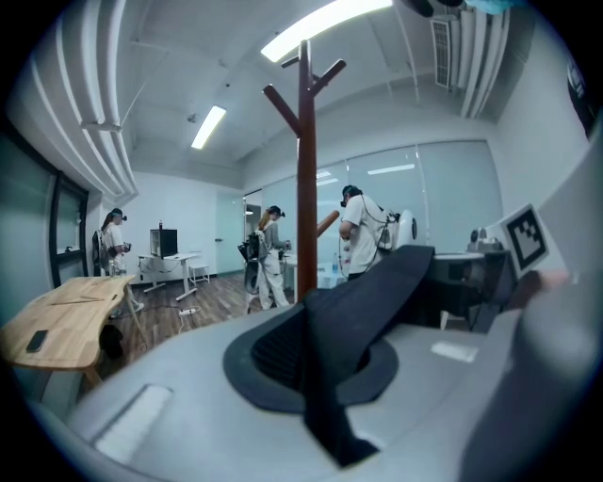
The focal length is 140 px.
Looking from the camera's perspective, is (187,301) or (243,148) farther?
(243,148)

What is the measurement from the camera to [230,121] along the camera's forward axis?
2.261m

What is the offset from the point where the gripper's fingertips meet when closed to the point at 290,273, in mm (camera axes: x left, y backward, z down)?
(231, -2702, 662)

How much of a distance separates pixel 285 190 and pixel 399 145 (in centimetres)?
234.9

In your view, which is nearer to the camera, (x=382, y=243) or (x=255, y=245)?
(x=382, y=243)

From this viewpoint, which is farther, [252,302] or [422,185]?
[252,302]

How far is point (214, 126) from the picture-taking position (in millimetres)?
1704

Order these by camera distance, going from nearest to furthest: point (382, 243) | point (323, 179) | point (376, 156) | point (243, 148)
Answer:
point (382, 243)
point (376, 156)
point (323, 179)
point (243, 148)

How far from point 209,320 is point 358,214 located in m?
2.355

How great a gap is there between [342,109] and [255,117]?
1733 millimetres

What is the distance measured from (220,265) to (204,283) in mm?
701

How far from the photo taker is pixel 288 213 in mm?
3034

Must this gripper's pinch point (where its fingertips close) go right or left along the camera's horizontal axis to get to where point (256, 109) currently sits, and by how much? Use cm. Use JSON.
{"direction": "left", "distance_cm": 85.4}

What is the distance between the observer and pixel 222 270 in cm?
368.1

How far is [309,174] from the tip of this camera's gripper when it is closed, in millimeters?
182

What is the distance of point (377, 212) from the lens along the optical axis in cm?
122.3

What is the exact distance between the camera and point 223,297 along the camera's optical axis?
2491 mm

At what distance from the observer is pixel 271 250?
6.571 feet

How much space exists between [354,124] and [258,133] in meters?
2.110

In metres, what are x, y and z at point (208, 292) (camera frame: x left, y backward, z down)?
(1.983, -2.609, 1.159)

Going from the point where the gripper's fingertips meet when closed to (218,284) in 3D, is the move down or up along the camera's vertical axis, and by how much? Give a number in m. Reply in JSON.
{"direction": "down", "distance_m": 1.098}

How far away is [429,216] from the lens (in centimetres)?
154.6

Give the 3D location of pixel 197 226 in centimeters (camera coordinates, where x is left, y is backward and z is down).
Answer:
(267.1, -316.0, -30.2)

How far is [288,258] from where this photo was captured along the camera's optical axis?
244.4cm

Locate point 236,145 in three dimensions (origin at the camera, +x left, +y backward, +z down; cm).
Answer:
(170.9, -312.2, -242.3)

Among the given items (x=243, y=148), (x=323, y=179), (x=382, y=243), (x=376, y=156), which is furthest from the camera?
(x=243, y=148)

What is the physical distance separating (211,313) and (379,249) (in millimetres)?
2495
